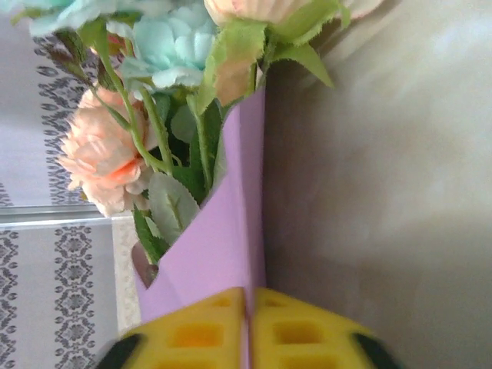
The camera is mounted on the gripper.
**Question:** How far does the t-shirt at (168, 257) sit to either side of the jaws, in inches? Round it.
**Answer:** can't see any t-shirt

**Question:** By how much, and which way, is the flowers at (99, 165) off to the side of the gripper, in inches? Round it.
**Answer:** left 3

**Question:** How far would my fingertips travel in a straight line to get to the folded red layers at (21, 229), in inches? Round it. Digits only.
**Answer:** no folded red layers in this image

